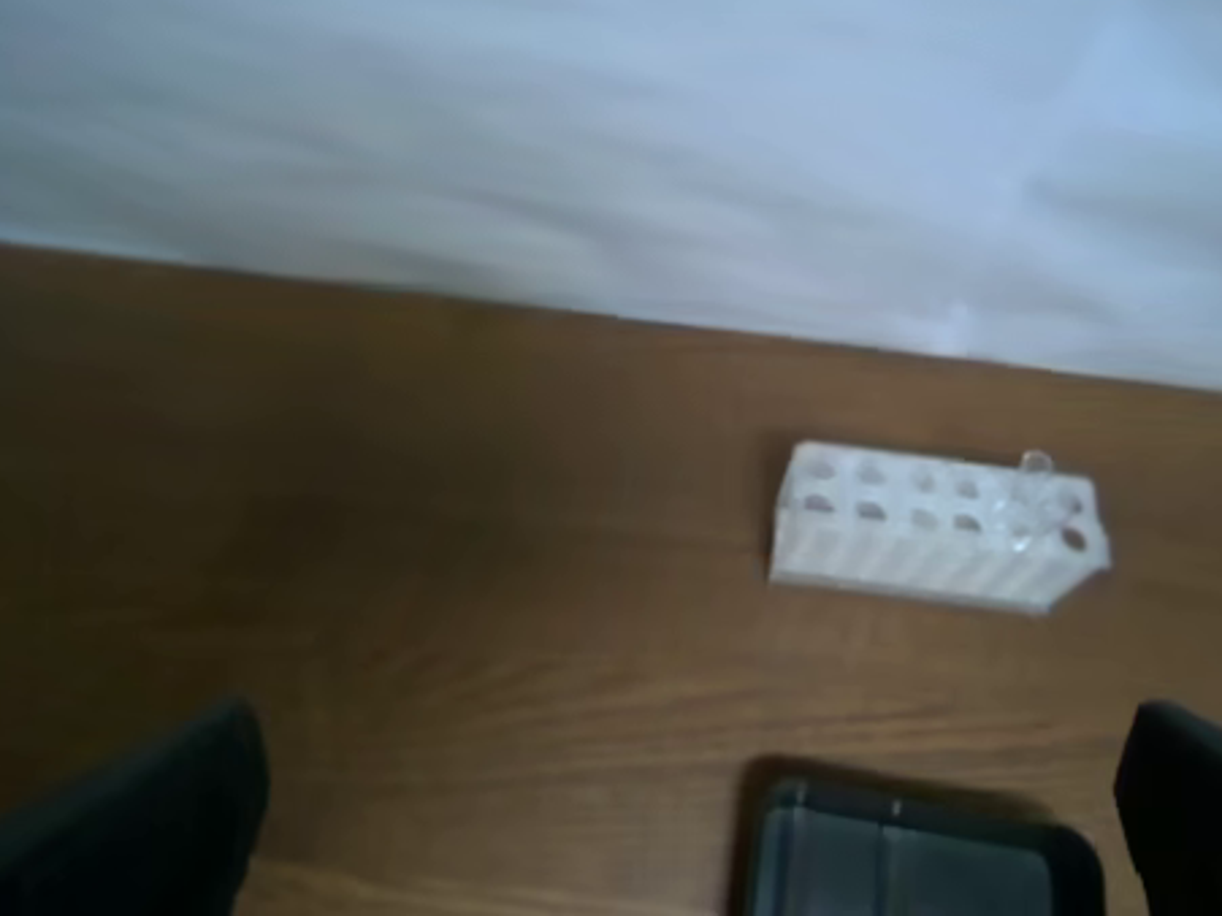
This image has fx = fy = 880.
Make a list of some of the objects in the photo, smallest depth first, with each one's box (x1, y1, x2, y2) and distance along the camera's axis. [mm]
black plastic tray: [742, 775, 1103, 916]; 481 mm
white tube rack: [770, 442, 1111, 615]; 497 mm
clear plastic tube: [1003, 450, 1070, 553]; 503 mm

